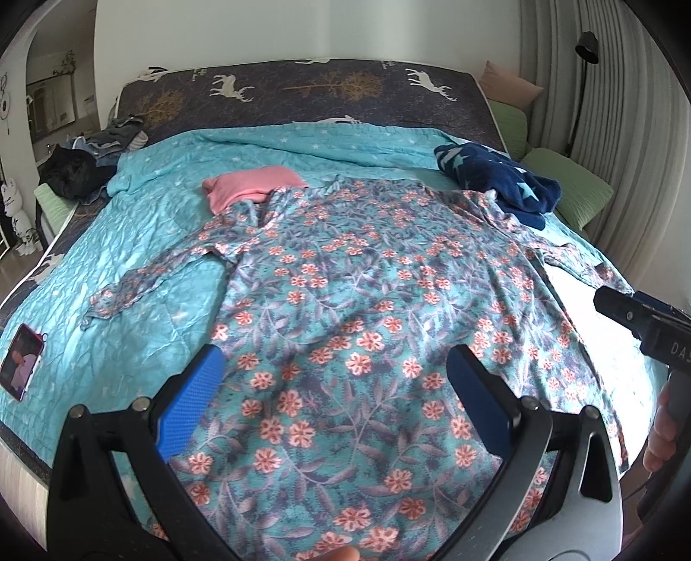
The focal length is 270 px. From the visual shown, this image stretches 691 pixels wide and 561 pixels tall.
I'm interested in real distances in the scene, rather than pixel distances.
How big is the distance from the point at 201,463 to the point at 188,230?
427mm

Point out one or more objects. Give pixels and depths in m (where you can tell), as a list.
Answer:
- folded pink cloth (251, 186): 0.444 m
- floral long-sleeved garment (346, 311): 0.256 m
- phone (22, 360)

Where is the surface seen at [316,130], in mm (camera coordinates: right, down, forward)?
(-68, -516, 858)

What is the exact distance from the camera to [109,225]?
1.964 feet

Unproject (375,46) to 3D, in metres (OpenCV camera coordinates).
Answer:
(0.204, -1.166, 0.986)

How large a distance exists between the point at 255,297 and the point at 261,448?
154mm

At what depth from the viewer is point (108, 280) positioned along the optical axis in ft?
1.381

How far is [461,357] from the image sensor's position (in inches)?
3.85

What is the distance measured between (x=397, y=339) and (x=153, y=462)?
21.2 cm

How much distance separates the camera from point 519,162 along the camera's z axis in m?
1.099

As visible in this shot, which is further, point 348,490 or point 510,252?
point 510,252

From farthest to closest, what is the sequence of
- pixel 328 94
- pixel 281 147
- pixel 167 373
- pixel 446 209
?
1. pixel 328 94
2. pixel 281 147
3. pixel 446 209
4. pixel 167 373

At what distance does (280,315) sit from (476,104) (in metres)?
1.385

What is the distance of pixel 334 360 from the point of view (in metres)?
0.207

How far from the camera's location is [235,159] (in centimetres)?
80.8

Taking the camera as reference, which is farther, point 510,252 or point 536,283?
point 510,252

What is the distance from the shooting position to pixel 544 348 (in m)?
0.211

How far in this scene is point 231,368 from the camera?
202 mm
